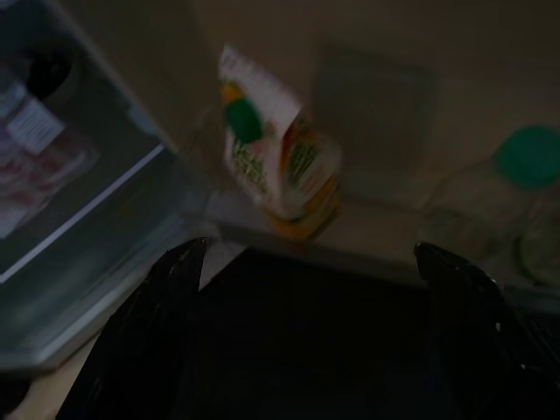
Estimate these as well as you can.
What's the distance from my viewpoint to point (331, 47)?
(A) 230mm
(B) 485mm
A
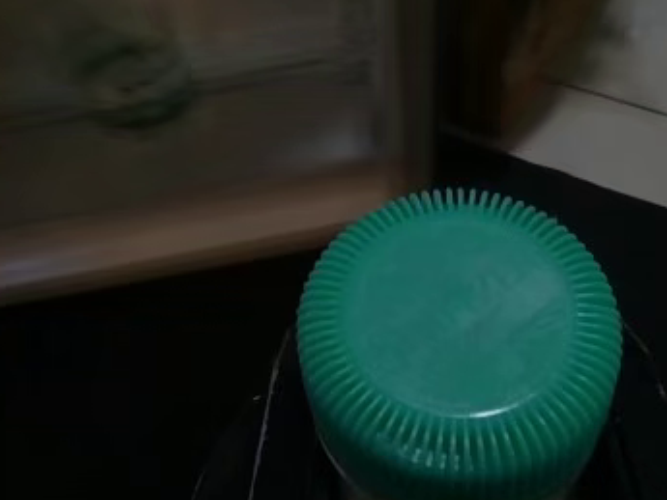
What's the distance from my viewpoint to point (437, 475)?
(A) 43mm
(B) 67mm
B
